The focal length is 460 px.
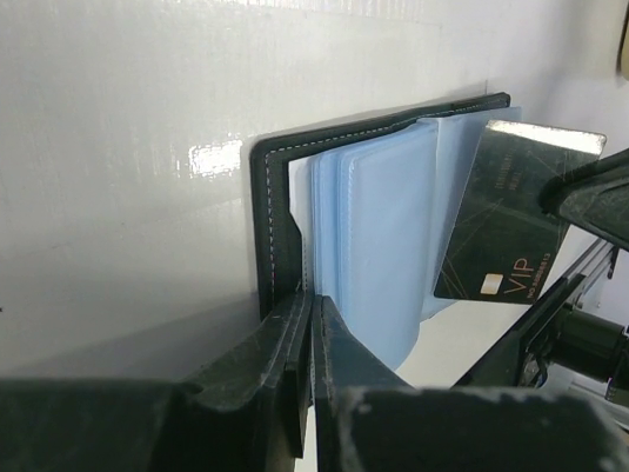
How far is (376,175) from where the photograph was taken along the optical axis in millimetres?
147

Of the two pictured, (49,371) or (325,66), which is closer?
(49,371)

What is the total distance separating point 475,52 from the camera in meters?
0.200

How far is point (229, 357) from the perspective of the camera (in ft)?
0.293

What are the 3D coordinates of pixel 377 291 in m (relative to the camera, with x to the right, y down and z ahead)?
(0.023, 0.020, 0.168)

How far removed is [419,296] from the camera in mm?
200

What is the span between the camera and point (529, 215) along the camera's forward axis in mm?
203

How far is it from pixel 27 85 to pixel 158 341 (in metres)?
0.066

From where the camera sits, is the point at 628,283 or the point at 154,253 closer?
the point at 154,253

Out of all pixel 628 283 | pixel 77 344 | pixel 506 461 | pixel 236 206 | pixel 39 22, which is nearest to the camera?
pixel 506 461

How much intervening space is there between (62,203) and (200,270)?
0.039 metres

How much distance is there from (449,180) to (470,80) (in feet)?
0.164

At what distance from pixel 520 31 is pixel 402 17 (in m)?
0.108

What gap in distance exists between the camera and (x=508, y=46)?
22.4 cm

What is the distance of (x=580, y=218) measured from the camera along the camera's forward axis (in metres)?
0.194

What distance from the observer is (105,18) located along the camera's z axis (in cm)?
9.0

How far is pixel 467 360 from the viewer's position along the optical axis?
0.318 m

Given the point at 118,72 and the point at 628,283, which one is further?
the point at 628,283

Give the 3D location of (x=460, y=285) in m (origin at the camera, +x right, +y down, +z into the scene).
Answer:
(0.070, 0.024, 0.217)

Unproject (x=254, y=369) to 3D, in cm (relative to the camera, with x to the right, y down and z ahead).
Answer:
(-1.1, 2.4, 8.3)

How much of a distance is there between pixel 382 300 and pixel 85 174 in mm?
113

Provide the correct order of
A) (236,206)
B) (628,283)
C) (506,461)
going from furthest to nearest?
1. (628,283)
2. (236,206)
3. (506,461)

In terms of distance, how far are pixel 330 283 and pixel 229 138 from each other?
5.7 centimetres
